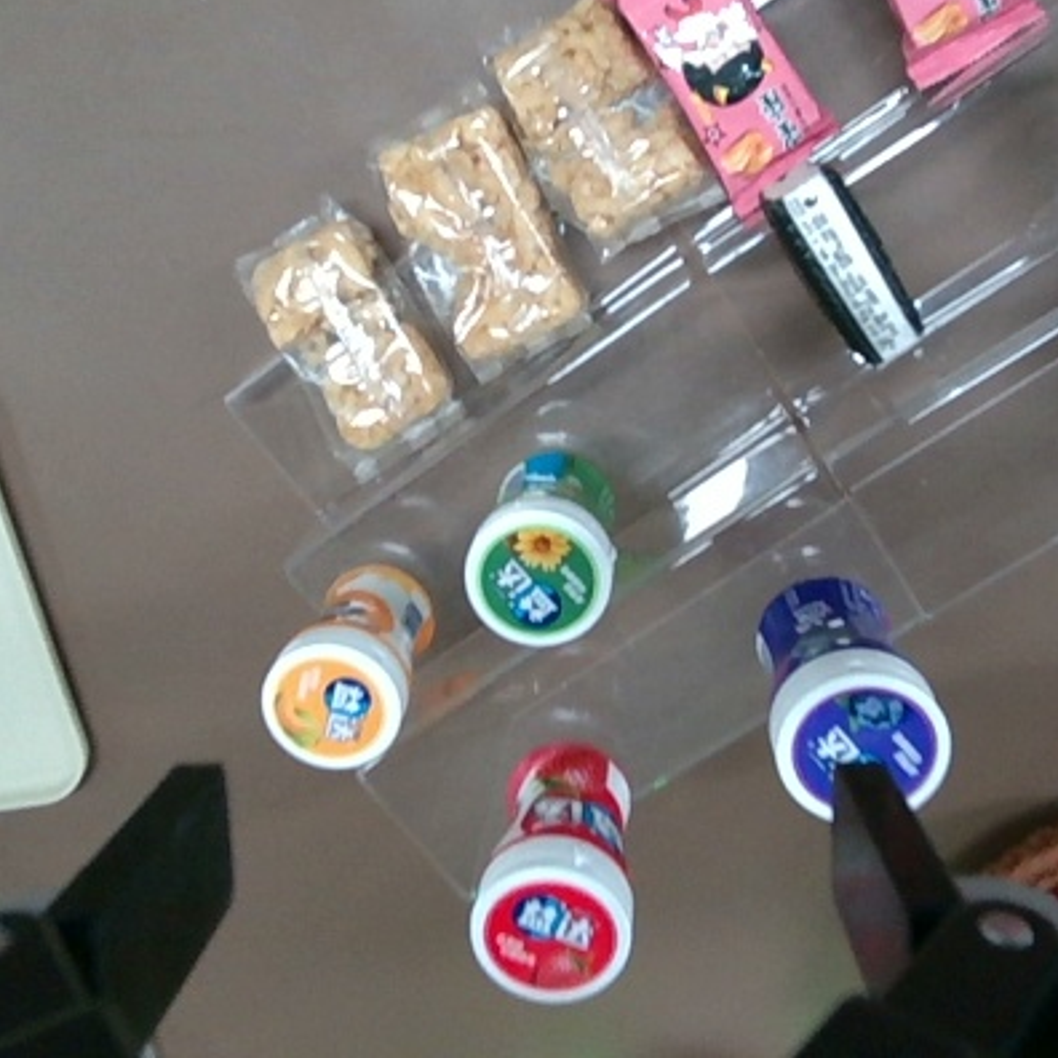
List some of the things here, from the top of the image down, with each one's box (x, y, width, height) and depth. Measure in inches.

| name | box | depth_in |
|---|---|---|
| black and white package | [764, 166, 160, 200] | 14.7 |
| white bottle green label | [481, 524, 123, 109] | 15.1 |
| white bottle purple cap | [756, 577, 195, 243] | 12.7 |
| white bottle red cap | [470, 745, 163, 260] | 13.6 |

